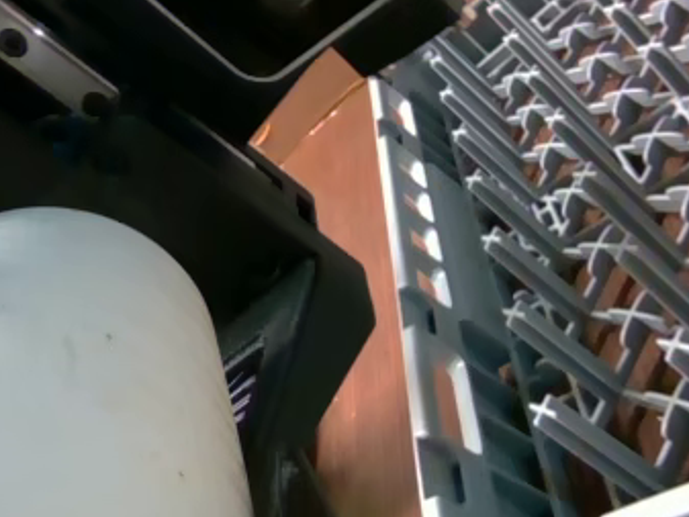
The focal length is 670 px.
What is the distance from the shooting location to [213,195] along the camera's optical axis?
130 millimetres

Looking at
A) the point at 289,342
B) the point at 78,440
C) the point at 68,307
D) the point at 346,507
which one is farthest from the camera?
the point at 346,507

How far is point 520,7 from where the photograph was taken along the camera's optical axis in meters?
0.584

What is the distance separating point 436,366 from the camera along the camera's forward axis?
0.346 m

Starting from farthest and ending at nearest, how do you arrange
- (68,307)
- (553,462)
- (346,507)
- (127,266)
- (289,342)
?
(346,507) → (553,462) → (289,342) → (127,266) → (68,307)

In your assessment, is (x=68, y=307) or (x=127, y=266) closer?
(x=68, y=307)

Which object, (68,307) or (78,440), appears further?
(68,307)

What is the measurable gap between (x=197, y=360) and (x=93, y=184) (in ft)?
0.170

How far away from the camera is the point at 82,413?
63 millimetres

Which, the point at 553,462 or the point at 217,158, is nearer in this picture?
the point at 217,158

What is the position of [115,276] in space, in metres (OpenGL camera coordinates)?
(-0.034, -0.003, -0.095)

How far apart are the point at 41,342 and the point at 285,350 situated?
6.0cm

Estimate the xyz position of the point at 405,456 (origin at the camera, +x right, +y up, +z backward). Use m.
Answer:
(0.038, -0.130, -0.446)

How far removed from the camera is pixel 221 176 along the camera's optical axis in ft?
0.423

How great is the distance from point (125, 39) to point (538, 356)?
1.100 feet

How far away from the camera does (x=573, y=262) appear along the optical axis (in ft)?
1.378

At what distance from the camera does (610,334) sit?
37.6 cm

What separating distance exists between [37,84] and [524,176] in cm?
38.2

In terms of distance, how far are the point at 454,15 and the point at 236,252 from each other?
0.202 ft

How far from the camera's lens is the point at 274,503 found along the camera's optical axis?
74 mm

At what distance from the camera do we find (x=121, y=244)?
4.15 inches

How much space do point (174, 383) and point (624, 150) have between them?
0.402 m

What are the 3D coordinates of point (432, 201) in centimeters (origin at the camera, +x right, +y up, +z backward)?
(5.7, 3.9, -46.7)
